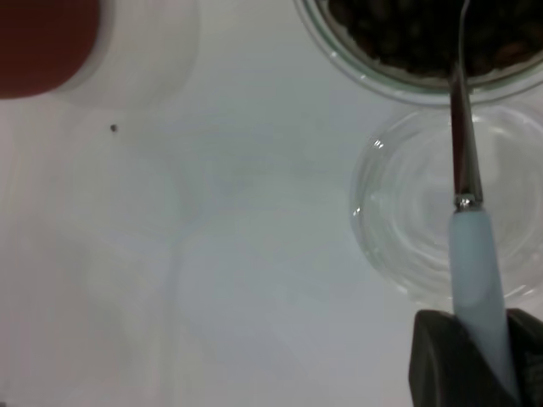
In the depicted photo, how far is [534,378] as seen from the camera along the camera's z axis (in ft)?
0.35

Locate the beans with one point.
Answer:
(408, 34)

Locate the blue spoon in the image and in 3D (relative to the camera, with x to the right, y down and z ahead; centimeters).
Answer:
[476,281], at (4.4, 1.5, 10.9)

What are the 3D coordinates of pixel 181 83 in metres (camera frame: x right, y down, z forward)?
(-0.042, -0.061, 0.253)

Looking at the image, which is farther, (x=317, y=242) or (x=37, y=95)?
(x=37, y=95)

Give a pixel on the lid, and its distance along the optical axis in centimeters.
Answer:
[408,220], 22.8 centimeters

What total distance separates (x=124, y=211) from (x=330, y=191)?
0.12 meters

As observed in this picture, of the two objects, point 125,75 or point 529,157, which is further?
point 125,75

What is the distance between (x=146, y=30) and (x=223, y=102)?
53mm

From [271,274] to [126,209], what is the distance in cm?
9.1

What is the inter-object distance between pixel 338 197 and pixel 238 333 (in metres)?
0.10

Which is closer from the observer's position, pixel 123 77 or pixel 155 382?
pixel 123 77

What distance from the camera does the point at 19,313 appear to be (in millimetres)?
350

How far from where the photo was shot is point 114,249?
30.1cm

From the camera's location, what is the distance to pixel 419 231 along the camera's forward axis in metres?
0.23

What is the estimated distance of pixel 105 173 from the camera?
0.29 meters

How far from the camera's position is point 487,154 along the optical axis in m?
0.21

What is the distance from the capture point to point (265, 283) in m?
0.27

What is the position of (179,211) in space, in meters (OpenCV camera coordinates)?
(-0.047, 0.002, 0.275)

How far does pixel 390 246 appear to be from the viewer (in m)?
0.23
